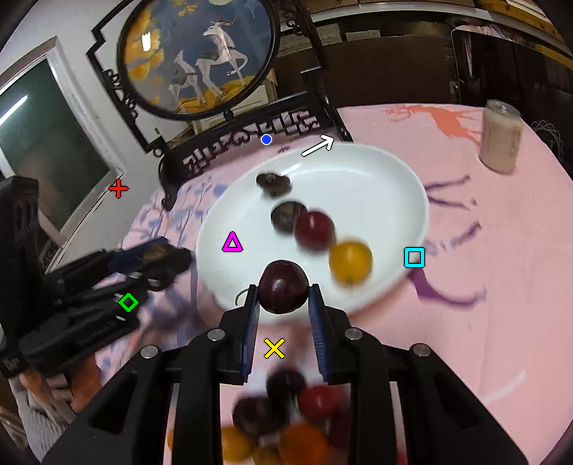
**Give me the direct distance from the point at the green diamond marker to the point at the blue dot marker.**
44.7 cm

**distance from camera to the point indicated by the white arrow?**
38.8 cm

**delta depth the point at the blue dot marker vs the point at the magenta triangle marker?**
19.2 cm

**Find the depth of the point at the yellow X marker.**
17.7 cm

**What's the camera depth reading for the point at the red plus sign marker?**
102.4 cm

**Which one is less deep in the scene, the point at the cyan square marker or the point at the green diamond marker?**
The point at the green diamond marker

